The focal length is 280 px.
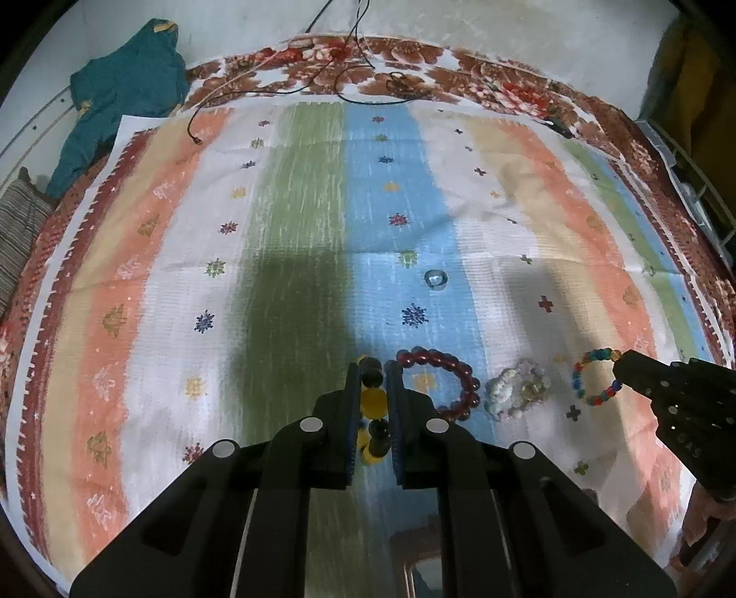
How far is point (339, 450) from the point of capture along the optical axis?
0.072 m

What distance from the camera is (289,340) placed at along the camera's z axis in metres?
0.222

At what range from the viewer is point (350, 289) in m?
0.250

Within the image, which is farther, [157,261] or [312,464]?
[157,261]

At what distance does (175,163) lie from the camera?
0.331m

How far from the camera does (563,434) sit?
0.195 m

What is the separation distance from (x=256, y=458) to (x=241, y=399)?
0.481ft

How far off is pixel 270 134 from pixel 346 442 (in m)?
0.449

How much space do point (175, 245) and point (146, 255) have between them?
0.044 meters

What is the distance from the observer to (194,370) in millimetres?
198

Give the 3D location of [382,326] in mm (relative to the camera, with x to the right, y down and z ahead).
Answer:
(8, 20, 238)

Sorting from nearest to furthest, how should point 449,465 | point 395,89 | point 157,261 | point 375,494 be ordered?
point 449,465, point 375,494, point 157,261, point 395,89

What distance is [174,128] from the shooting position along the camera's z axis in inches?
15.05

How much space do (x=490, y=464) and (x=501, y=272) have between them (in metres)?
0.243

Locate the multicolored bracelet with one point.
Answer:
[596,377]

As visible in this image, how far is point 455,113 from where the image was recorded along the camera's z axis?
45.9cm

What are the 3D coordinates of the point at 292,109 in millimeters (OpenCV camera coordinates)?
(-148, -355, 413)

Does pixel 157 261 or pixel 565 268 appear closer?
pixel 157 261
